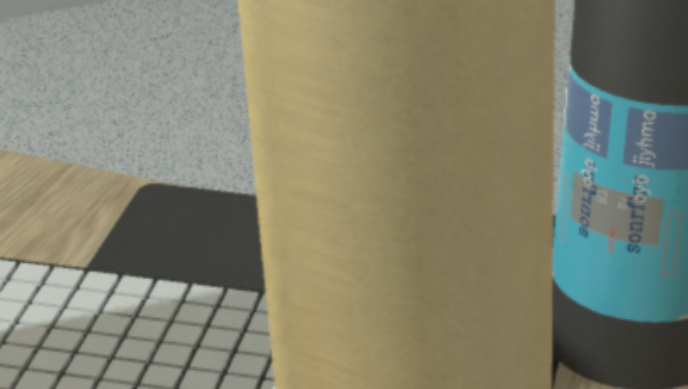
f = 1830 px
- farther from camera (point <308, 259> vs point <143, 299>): point <143, 299>
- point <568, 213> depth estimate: 88.4 cm
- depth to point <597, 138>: 84.9 cm
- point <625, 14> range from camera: 81.3 cm
